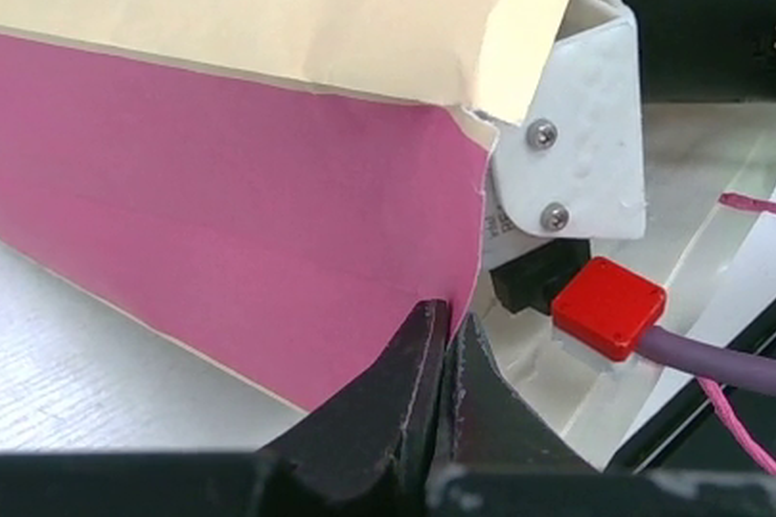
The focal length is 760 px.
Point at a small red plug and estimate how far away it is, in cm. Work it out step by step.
Position in the image: (606, 307)
Endpoints: (569, 284), (647, 330)
Size in the image = √((647 − 569)² + (330 − 284)²) = 91 px
True size ≈ 1.8 cm
Depth = focal length × true size ÷ size in the image = 760 × 1.8 ÷ 91 = 15.0 cm
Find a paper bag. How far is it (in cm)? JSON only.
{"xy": [205, 62], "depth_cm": 13.0}
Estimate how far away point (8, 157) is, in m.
0.223
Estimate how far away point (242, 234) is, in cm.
16.5
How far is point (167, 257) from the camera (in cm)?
19.6
